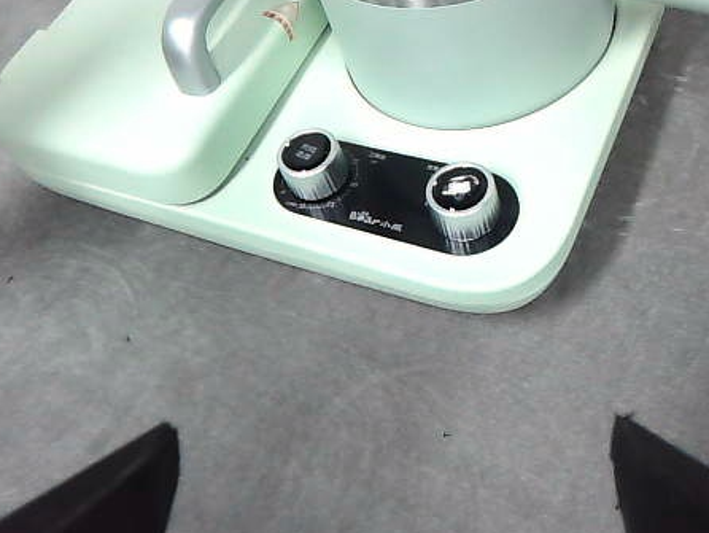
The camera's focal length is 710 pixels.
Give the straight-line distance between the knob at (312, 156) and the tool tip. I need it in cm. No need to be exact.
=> approx. 26 cm
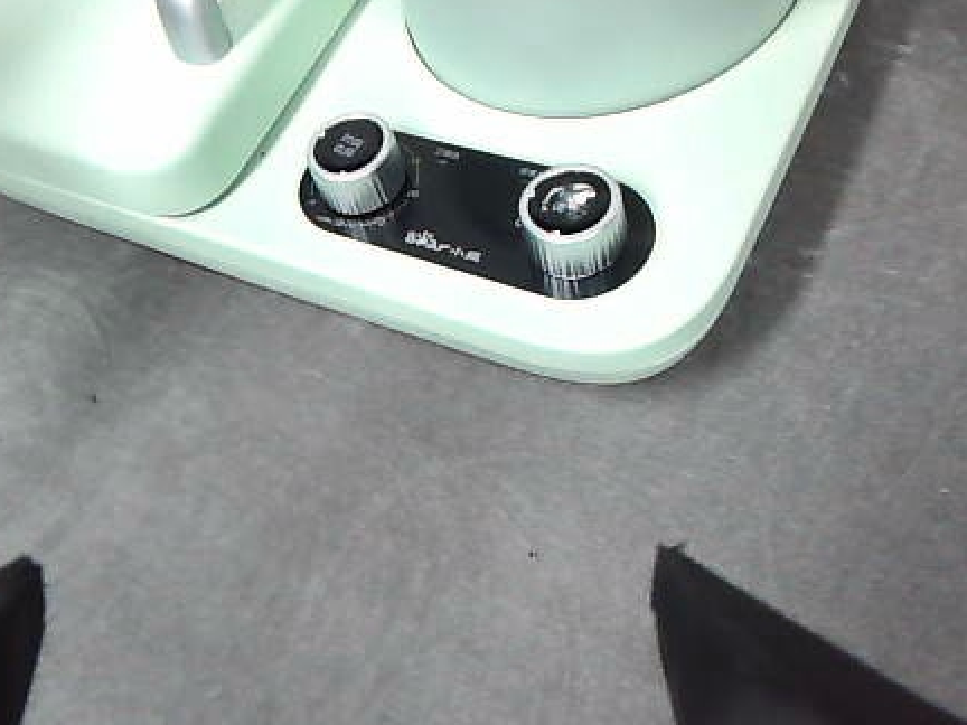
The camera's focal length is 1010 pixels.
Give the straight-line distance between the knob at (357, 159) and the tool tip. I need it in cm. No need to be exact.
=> approx. 26 cm
